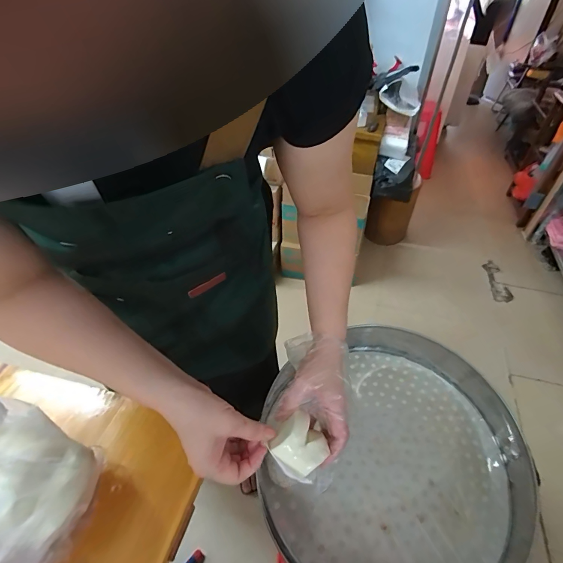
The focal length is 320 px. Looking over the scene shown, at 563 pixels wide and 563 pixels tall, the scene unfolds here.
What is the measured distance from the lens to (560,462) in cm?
106.4

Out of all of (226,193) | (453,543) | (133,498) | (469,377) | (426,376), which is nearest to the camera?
(226,193)

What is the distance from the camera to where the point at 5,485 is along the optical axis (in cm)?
28.7

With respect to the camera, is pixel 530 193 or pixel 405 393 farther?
pixel 530 193

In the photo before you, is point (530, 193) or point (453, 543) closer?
point (453, 543)

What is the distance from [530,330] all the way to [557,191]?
0.966 meters

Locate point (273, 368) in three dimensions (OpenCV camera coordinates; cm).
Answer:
(-1.3, 23.1, 82.3)

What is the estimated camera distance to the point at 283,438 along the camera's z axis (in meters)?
0.344

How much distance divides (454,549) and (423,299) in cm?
141.0

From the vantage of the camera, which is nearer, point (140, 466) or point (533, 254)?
point (140, 466)

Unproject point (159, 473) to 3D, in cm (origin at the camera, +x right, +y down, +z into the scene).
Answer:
(-14.0, 22.9, 38.6)

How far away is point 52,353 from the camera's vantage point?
328mm

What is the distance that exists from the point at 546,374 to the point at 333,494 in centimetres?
140.5

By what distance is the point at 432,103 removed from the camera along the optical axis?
1.891 m

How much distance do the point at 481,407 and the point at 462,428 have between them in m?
0.068

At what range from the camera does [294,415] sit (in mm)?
367

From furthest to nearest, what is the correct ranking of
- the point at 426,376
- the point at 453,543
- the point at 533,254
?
the point at 533,254 > the point at 426,376 > the point at 453,543

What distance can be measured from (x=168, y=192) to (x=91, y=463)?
0.940 feet

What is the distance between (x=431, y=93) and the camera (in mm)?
1917

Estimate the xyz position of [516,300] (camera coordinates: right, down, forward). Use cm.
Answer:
(142.3, 12.1, 173.8)

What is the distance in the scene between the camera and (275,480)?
1.868 ft

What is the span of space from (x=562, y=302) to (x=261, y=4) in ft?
6.569

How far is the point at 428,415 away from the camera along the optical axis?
66.9 centimetres
